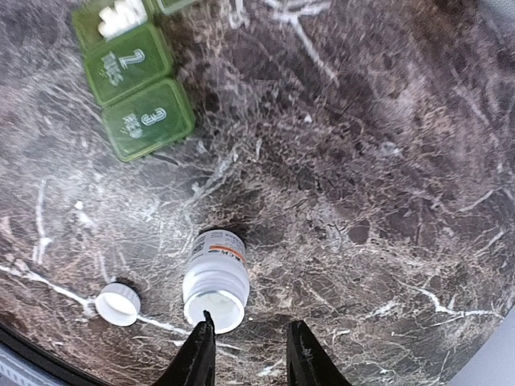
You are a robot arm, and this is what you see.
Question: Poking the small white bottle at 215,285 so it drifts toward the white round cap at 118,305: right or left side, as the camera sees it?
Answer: right

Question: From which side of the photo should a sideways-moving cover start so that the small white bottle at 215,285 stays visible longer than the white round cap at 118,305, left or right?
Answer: left

